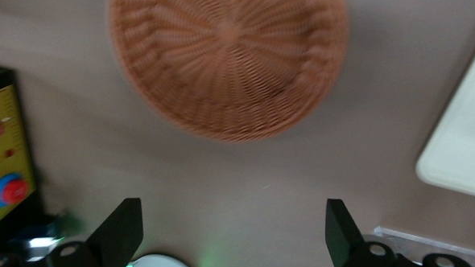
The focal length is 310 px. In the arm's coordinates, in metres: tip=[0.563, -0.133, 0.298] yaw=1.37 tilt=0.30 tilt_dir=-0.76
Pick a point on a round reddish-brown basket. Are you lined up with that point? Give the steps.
Round reddish-brown basket: pixel (228, 14)
Spot straight below the gripper: (282, 56)
Gap right in the picture ≈ -0.073 m
Gap up in the picture ≈ 0.054 m
Picture right, in the arm's axes = (cos(yaw), sin(yaw)) = (cos(1.37), sin(1.37)) = (0.199, 0.980)
Picture up, in the arm's axes = (-sin(yaw), cos(yaw)) = (-0.980, 0.199)
Move = gap right * picture right + gap up * picture up = -0.073 * (0.199, 0.980) + 0.054 * (-0.980, 0.199) = (-0.067, -0.061) m
Goal = tip + move = (0.563, -0.133) + (-0.067, -0.061) = (0.496, -0.194) m
Distance to move = sqrt((-0.067)^2 + (-0.061)^2) = 0.091 m
Lined up (within 0.02 m)? 0.091 >= 0.02, so no
